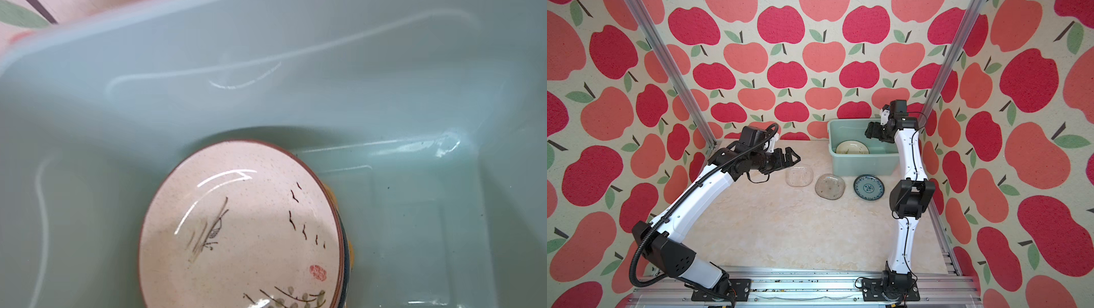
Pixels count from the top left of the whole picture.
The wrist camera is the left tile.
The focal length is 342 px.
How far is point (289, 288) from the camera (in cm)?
28.1
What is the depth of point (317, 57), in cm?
21.6
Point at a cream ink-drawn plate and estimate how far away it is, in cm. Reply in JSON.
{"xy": [239, 258], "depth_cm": 29.8}
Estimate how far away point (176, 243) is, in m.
0.314
